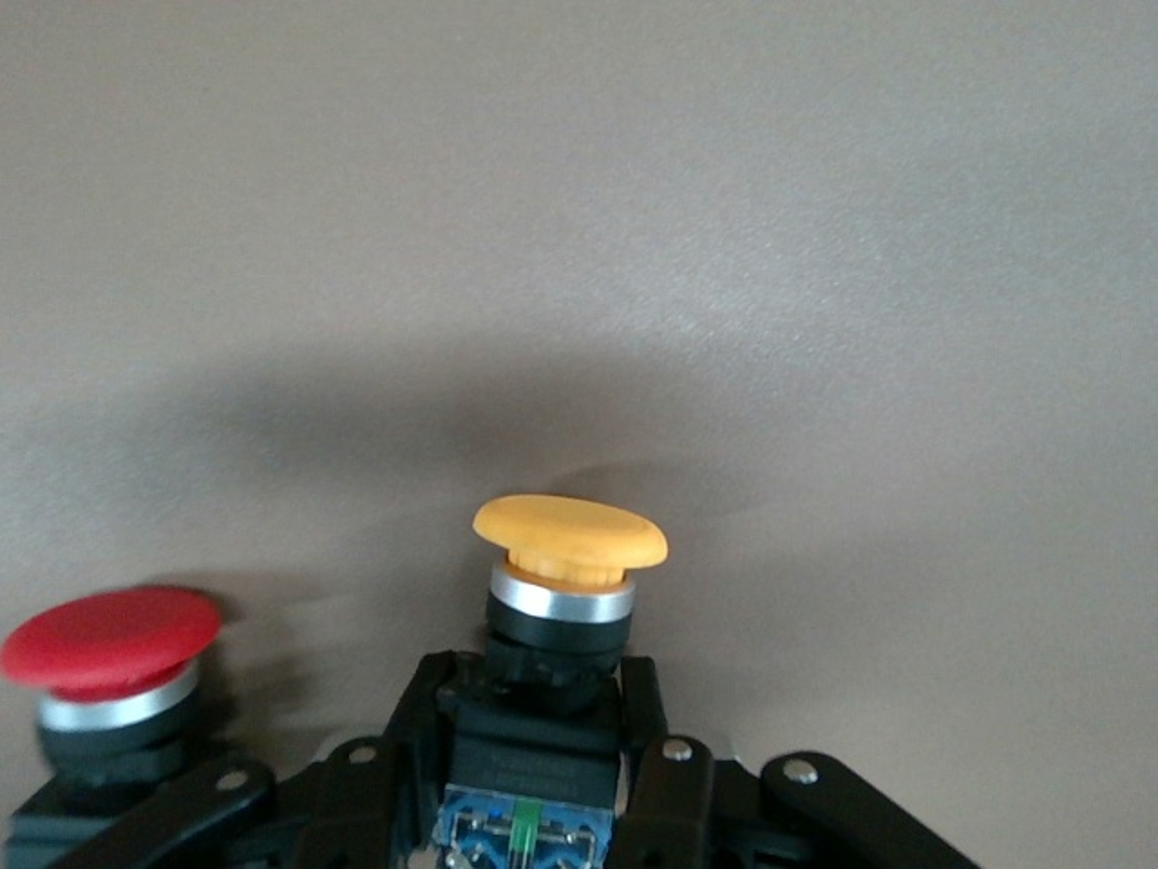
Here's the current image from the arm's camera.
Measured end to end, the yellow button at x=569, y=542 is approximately 1.5 in.
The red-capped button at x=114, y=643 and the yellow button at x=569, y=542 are 3.8 in apart.
